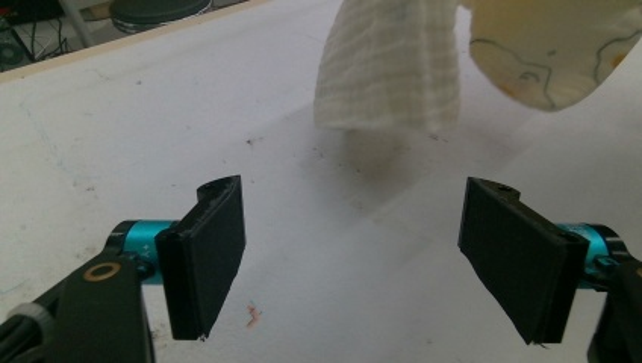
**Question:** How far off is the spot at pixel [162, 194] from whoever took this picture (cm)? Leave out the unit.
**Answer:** 22.3

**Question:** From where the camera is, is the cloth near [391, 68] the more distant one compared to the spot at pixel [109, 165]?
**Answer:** no

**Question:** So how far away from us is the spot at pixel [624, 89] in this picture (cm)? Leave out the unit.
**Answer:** 31.5

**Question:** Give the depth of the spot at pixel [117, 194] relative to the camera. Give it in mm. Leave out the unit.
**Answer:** 223

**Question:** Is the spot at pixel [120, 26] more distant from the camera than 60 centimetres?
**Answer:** yes

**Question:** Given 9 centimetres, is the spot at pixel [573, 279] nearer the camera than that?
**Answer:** yes

